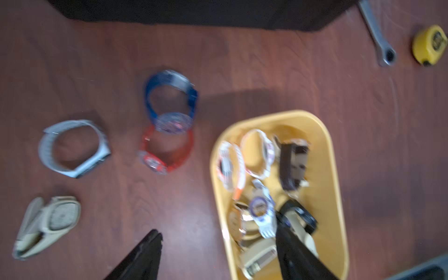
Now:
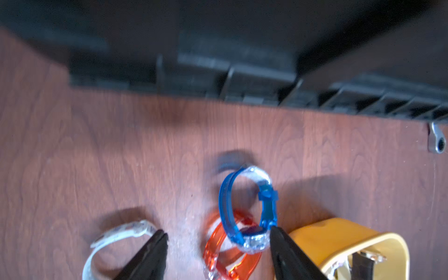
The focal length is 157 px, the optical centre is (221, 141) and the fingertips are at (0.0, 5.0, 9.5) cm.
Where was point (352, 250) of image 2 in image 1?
[258, 121]
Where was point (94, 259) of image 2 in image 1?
[53, 150]
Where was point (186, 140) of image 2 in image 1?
[118, 60]
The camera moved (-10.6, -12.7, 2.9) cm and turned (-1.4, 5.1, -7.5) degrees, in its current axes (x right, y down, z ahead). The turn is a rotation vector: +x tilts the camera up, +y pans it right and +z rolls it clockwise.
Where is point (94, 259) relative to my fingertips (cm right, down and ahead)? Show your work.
Match in image 1: (53, 150)
Lens distortion: small
With the camera's turn undone = (53, 150) rotated by (1.4, -5.1, 7.5) degrees = (20, 122)
Parallax in y = 122 - 259 = -137 px
Pixels from centre = 122 - 141 = -19 px
Depth = (focal length × move down - pixels from centre × move ahead) / parallax = (157 × (-12.7) - (-19) × 2.9) / (-137) = (-1993.9 - (-55.1)) / (-137) = -1938.8 / (-137) = 14.2 cm
Right of the camera ≈ -11.5 cm
Down from the camera ≈ 10.0 cm
From the fingertips = (right, down, depth) - fingertips = (-11.5, 10.0, 14.2) - (0.0, 5.0, 9.5) = (-11.5, 5.0, 4.7) cm
Is that point where the fingertips would close? no
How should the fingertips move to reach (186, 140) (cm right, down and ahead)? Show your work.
Match in image 1: (118, 60)
Lens distortion: small
With the camera's turn undone = (118, 60) rotated by (1.4, -5.1, 7.5) degrees = (108, 35)
Parallax in y = 35 - 140 = -105 px
Pixels from centre = 35 - 141 = -106 px
Depth = (focal length × move down - pixels from centre × move ahead) / parallax = (157 × (-12.7) - (-106) × 2.9) / (-105) = (-1993.9 - (-307.4)) / (-105) = -1686.5 / (-105) = 16.1 cm
Right of the camera = (x - centre x) × depth / focal length = (186 - 221) × 16.1 / 157 = -3.6 cm
Down from the camera = (y - centre y) × depth / focal length = (140 - 141) × 16.1 / 157 = -0.1 cm
From the fingertips = (right, down, depth) - fingertips = (-3.6, -0.1, 16.1) - (0.0, 5.0, 9.5) = (-3.6, -5.1, 6.6) cm
Is that point where the fingertips would close? no
